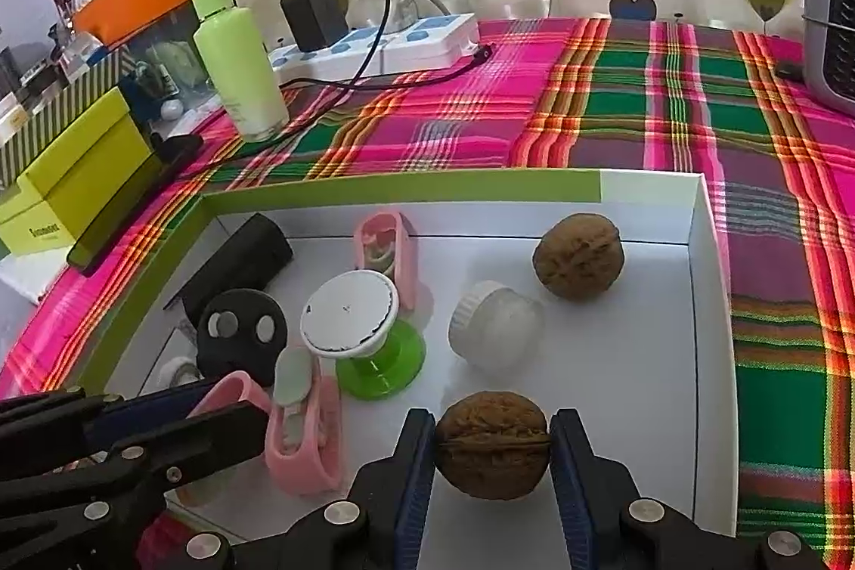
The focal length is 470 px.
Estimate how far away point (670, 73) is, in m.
0.275
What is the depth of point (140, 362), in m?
0.178
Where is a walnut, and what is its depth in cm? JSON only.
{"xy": [492, 435], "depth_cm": 10.8}
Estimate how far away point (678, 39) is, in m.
0.317
